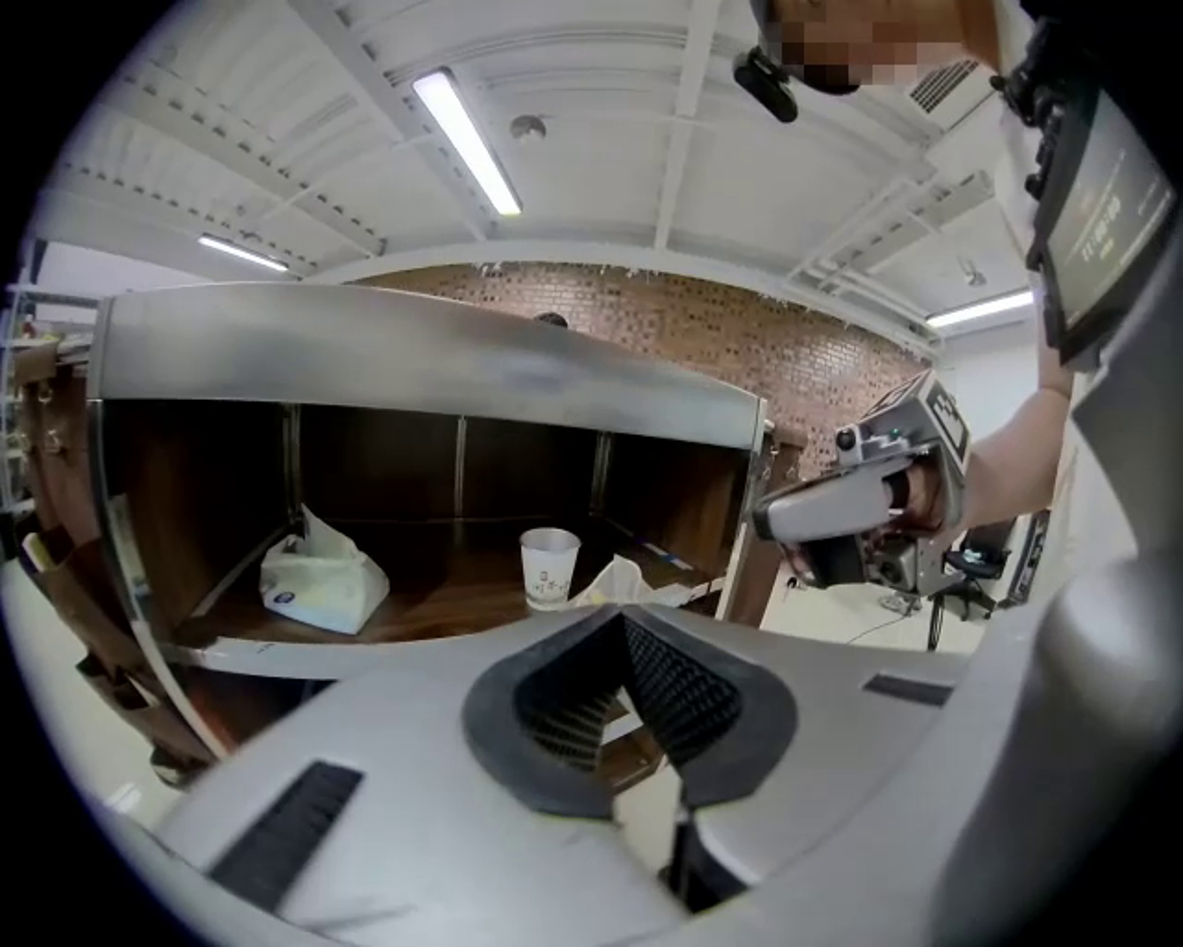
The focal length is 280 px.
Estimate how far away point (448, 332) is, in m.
0.157
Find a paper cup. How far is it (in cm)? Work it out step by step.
Pixel: (549, 568)
Edge pixels: (524, 568), (573, 568)
Size in the image = 573 − 524 = 49 px
True size ≈ 5.9 cm
Depth = focal length × true size / size in the image = 280 × 5.9 / 49 = 33.7 cm
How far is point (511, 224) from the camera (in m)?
1.937
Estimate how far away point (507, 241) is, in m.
1.975
